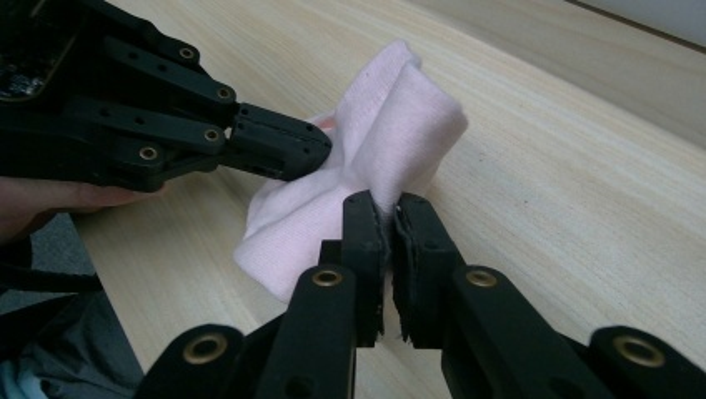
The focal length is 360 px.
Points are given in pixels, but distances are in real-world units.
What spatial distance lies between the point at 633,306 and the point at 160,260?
19.7 cm

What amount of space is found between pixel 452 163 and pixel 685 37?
0.110m

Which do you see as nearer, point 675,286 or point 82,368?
point 675,286

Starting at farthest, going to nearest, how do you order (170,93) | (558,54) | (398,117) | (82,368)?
(82,368) > (558,54) > (170,93) > (398,117)

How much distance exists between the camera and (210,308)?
0.522ft

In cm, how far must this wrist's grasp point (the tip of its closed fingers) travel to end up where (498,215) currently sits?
6.0

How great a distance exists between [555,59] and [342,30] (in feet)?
0.377

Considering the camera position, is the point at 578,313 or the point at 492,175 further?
the point at 492,175

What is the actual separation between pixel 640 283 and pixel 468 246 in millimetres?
58

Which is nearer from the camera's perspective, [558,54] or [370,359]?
[370,359]

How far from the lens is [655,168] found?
138 millimetres

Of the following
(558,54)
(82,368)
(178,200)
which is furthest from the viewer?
(82,368)

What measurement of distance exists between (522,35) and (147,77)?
0.170 meters

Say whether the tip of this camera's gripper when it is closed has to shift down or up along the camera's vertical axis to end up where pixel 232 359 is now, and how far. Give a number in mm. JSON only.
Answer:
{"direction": "down", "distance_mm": 17}

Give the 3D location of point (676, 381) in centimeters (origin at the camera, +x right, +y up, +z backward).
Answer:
(4.3, -2.4, -4.8)

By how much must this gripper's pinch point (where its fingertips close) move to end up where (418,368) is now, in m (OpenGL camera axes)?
(0.015, -0.054, -0.017)

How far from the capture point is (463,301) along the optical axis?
0.062 meters

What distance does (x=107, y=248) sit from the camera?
187 mm

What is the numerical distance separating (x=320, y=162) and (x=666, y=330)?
13.2cm

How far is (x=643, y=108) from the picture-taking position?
0.487 ft

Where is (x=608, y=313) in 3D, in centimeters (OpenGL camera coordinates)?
(8.7, -3.9, -12.2)

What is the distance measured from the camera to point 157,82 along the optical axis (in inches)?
5.19

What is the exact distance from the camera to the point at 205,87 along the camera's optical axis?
13.8 cm

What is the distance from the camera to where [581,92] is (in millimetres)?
158

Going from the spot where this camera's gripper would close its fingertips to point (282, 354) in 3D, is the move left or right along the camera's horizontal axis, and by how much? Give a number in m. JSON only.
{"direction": "left", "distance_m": 0.019}

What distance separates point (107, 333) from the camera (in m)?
0.228

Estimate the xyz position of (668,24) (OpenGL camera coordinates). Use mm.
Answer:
(134, 74, -153)
